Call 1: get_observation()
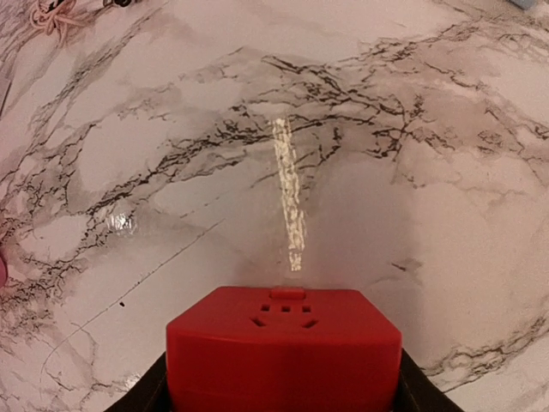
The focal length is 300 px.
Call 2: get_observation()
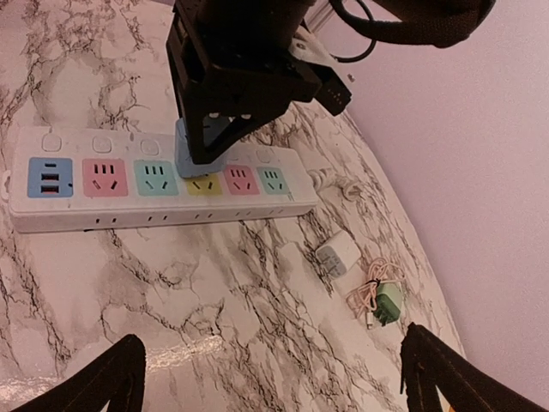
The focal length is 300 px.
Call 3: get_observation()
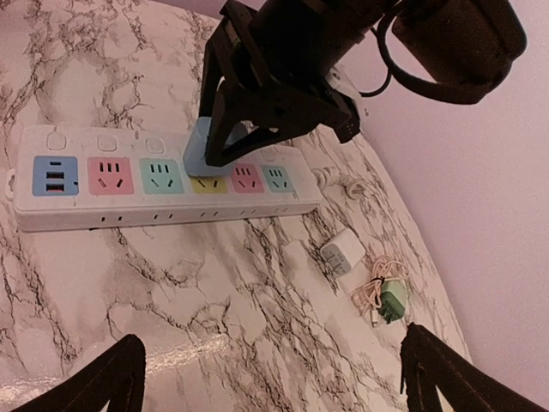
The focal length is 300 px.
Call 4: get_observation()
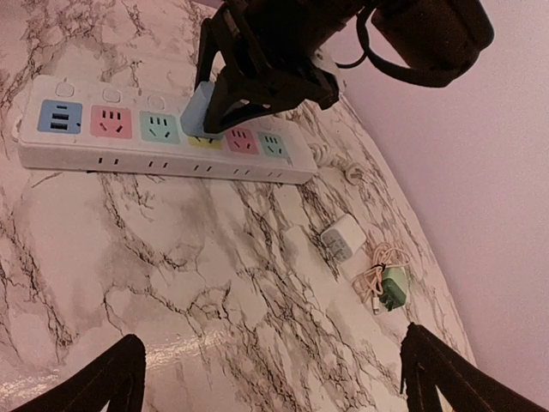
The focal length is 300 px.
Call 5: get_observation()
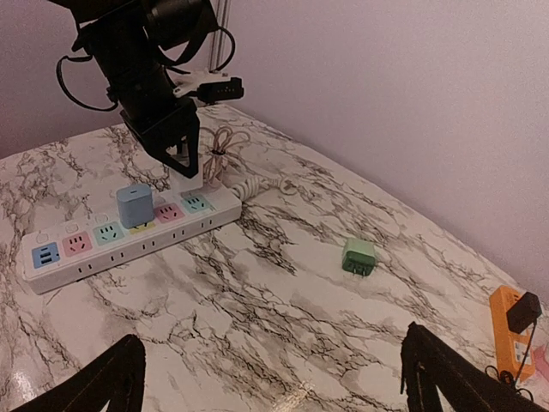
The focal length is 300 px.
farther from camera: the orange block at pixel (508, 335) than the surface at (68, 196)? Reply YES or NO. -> NO
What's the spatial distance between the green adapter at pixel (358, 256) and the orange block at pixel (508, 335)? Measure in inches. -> 9.8
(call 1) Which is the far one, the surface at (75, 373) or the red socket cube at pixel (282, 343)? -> surface at (75, 373)
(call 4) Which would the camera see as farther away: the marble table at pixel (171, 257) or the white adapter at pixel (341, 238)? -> white adapter
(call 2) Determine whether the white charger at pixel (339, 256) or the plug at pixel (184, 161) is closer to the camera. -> plug
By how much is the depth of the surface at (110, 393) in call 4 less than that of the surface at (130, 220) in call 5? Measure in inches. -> 10.3
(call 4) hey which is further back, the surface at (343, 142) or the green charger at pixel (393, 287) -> surface at (343, 142)
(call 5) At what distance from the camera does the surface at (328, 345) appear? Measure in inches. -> 11.3
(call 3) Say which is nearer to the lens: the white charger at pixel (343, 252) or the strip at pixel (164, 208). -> strip
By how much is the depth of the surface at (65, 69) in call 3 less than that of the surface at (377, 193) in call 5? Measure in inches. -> 12.5
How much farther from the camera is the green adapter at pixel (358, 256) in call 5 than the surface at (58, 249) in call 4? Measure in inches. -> 8.1
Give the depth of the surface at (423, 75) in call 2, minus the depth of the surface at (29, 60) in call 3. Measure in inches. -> 11.7
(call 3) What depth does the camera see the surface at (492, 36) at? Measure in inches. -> 4.3
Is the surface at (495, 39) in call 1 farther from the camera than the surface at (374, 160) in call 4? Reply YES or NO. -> NO
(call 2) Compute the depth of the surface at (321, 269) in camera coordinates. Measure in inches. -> 12.8
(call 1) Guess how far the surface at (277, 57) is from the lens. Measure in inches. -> 5.2
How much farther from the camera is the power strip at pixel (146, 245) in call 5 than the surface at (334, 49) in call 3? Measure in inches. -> 7.4
